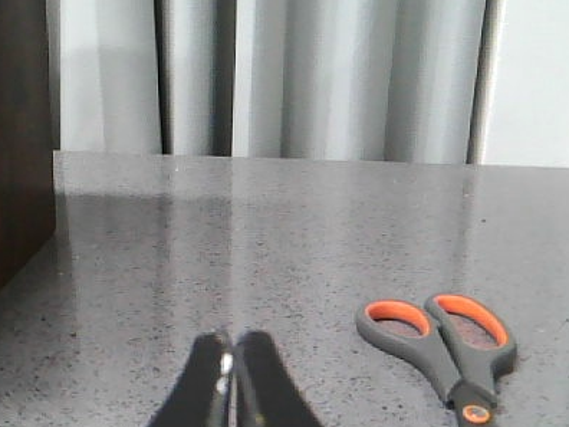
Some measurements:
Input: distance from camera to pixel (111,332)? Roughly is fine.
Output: ~37 cm
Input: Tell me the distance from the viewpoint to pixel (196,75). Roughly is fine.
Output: ~73 cm
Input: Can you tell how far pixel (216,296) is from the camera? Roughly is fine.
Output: ~42 cm
